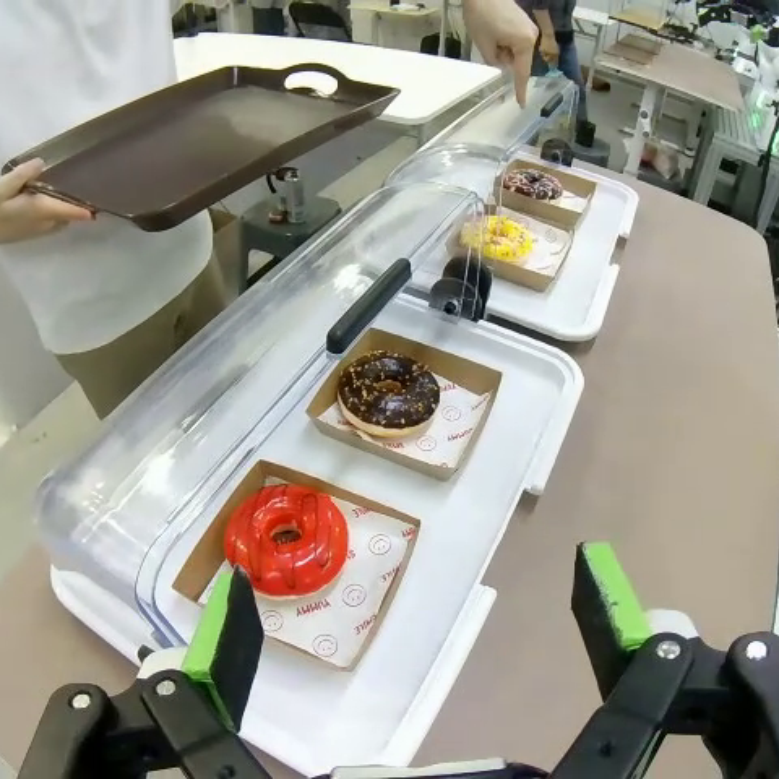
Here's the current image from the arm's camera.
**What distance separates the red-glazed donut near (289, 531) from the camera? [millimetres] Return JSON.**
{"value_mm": 431}

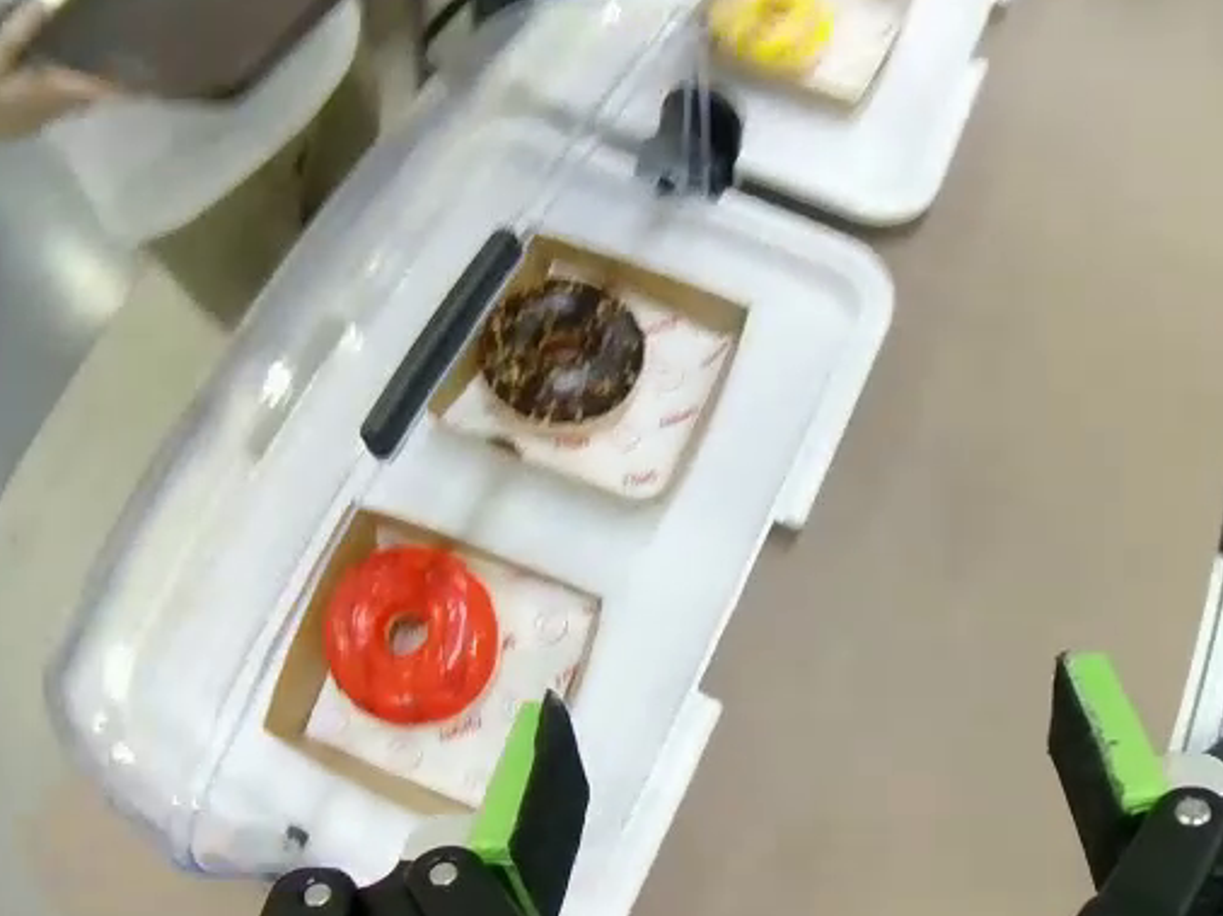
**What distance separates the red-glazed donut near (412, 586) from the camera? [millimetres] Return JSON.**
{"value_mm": 411}

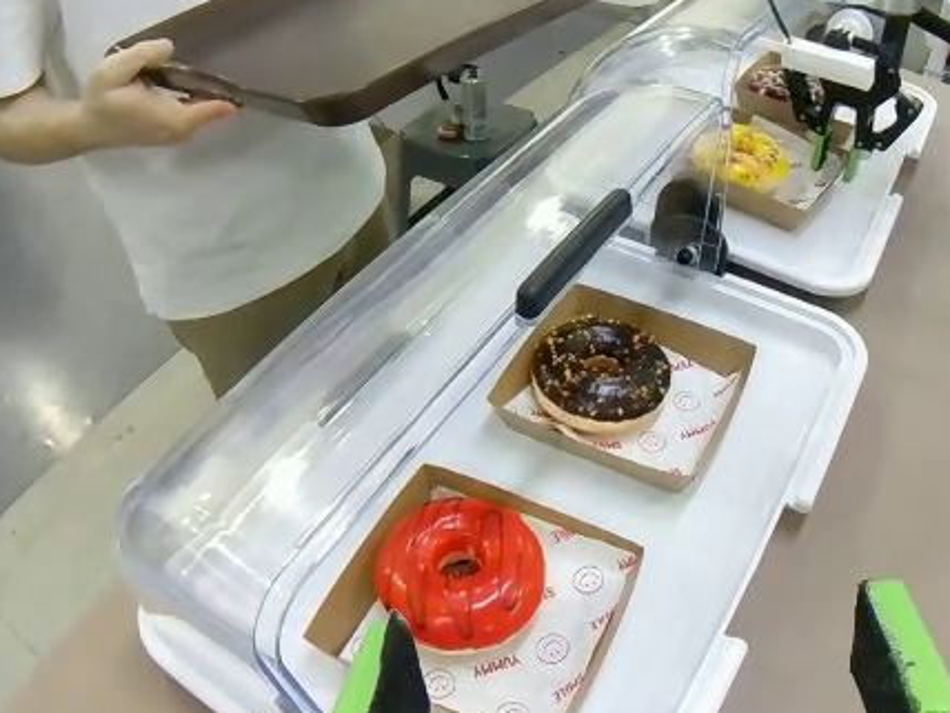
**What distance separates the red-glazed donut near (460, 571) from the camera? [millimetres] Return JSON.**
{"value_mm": 426}

